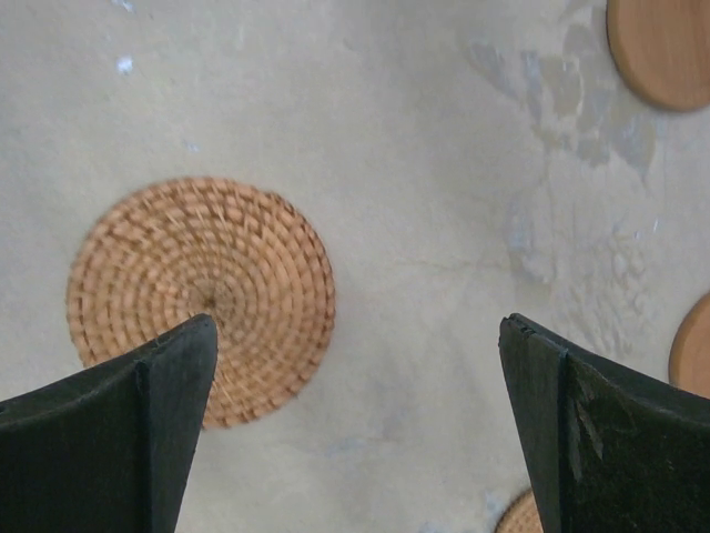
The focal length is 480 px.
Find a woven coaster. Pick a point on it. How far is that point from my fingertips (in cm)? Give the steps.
Where the fingertips would meet: at (357, 323), depth ≈ 15.0 cm
Woven coaster: at (202, 299), depth ≈ 20.2 cm
Forward = object depth - fingertip depth = 20.2 - 15.0 = 5.2 cm
Right of the fingertips ≈ -6.6 cm
Down from the fingertips ≈ -0.5 cm
Total distance = √(forward² + right² + down²) = √(5.2² + (-6.6)² + (-0.5)²) = 8.4 cm
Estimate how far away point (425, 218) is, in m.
0.222
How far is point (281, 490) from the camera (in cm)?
22.8
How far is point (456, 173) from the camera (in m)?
0.222
